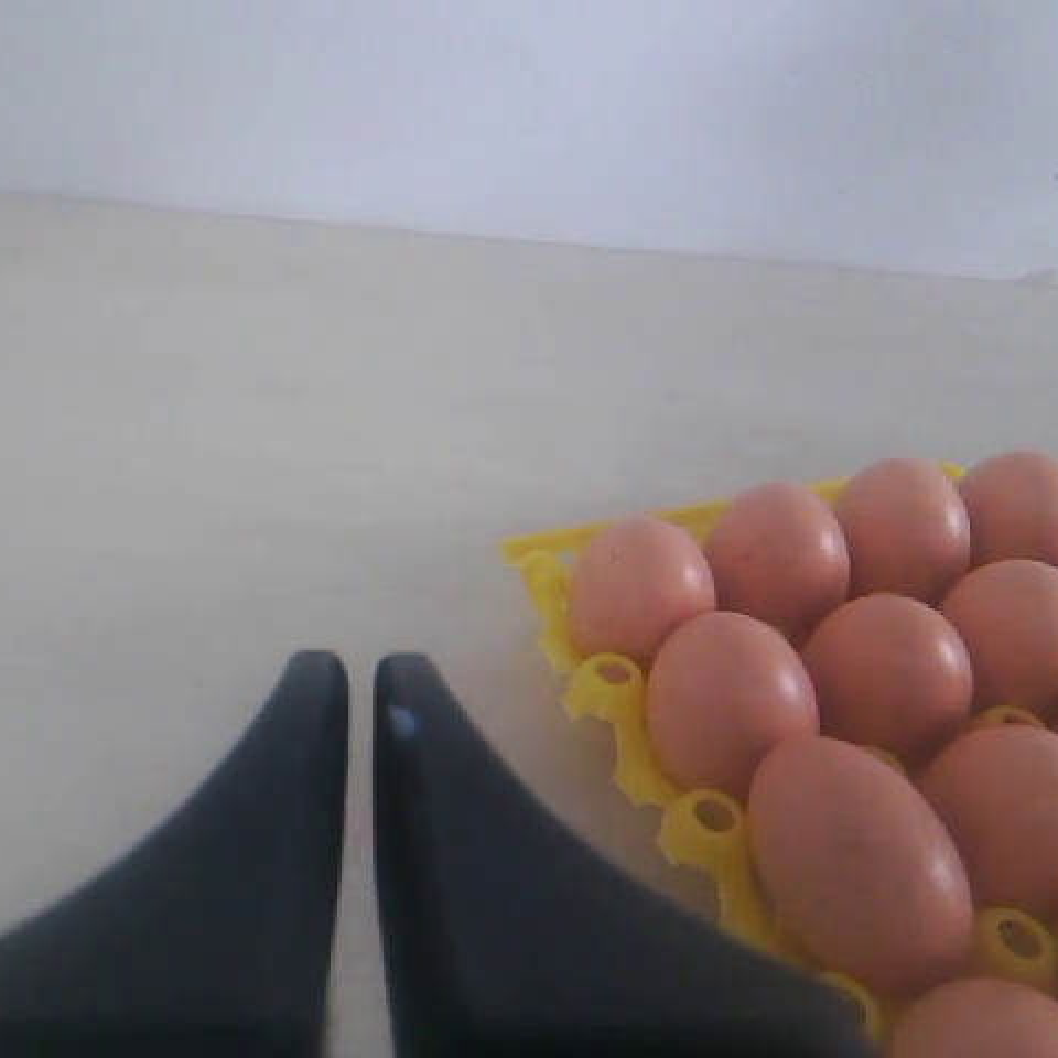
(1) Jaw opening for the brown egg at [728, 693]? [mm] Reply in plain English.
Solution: 45 mm
